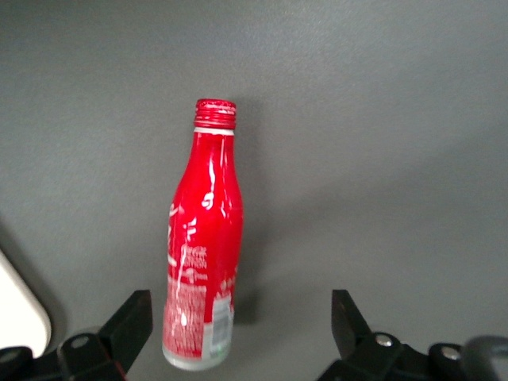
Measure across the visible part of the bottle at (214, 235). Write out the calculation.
True size ≈ 4.9 cm
Edges: (169, 233), (241, 237)
Apparent size = sqrt((241 - 169)^2 + (237 - 233)^2) = 72 px
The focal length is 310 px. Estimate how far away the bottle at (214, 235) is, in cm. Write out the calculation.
Distance from the camera = focal length * true size / apparent size = 310 * 4.9 / 72 = 21.1 cm
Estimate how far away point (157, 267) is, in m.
0.25
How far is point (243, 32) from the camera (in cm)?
22.2
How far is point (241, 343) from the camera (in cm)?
26.4
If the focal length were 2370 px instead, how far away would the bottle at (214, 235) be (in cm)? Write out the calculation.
Distance from the camera = focal length * true size / apparent size = 2370 * 4.9 / 72 = 161.3 cm
